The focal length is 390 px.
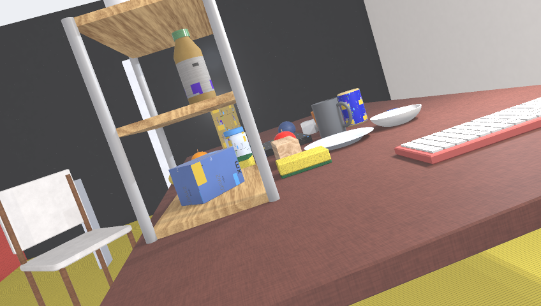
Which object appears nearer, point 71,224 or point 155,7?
point 155,7

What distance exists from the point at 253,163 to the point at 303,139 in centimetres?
19.6

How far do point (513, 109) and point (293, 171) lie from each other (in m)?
0.41

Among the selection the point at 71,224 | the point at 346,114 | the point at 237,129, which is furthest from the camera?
the point at 71,224

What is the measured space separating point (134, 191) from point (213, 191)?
16.8cm

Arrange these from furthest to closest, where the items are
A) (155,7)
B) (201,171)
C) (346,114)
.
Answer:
(346,114), (201,171), (155,7)

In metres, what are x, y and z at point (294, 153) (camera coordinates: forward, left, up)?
(0.905, -0.056, -0.001)

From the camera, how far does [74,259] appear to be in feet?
5.95

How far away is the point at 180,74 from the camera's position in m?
0.69

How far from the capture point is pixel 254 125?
0.63 meters

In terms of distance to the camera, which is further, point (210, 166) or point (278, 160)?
point (278, 160)

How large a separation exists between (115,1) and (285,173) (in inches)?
18.69

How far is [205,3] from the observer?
599 millimetres

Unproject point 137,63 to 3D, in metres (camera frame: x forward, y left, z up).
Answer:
(0.946, 0.326, 0.220)

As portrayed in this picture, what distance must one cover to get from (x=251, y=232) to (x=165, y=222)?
0.22 meters

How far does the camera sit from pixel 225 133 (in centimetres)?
110.7

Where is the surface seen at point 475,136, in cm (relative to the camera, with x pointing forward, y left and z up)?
(57.4, -30.5, 2.5)

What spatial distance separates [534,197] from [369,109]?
1.21m

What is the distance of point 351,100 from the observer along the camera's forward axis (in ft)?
3.98

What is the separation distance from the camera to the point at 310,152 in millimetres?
812

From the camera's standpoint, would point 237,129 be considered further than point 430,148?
Yes

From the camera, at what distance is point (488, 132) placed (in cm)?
57.2

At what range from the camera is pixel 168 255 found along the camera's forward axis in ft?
1.77
